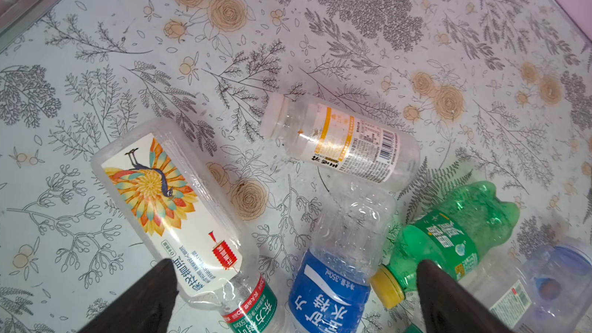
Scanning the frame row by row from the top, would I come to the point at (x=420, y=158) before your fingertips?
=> Yes.
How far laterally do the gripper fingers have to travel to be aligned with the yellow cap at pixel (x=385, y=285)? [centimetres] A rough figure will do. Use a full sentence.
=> Seen from the wrist camera, the yellow cap at pixel (x=385, y=285) is offset from the fingertips by 8 cm to the right.
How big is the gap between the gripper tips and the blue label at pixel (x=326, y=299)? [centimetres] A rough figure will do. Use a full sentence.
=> Measured at the fingertips, my distance to the blue label at pixel (x=326, y=299) is 13 cm.
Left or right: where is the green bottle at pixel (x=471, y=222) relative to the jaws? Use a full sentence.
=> The side of the gripper that the green bottle at pixel (x=471, y=222) is on is the right.
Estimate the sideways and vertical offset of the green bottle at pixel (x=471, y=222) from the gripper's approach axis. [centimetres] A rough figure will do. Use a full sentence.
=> Aligning the claw with the green bottle at pixel (x=471, y=222) in the tool frame takes 17 cm to the right and 9 cm down.
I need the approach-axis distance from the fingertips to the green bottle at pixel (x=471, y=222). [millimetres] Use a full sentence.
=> Measured along the approach axis, the fingertips are short of the green bottle at pixel (x=471, y=222) by 111 mm.
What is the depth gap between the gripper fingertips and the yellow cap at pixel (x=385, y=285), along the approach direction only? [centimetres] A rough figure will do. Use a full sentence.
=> Along where the gripper points, the separation between its tips and the yellow cap at pixel (x=385, y=285) is 8 cm.
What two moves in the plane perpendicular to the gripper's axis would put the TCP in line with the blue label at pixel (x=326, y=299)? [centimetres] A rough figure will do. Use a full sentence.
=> The alignment correction needed for the blue label at pixel (x=326, y=299) in the gripper's frame is 2 cm to the right and 11 cm down.
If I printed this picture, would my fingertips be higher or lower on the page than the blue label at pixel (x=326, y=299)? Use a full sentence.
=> In the picture, the fingertips appear higher than the blue label at pixel (x=326, y=299).
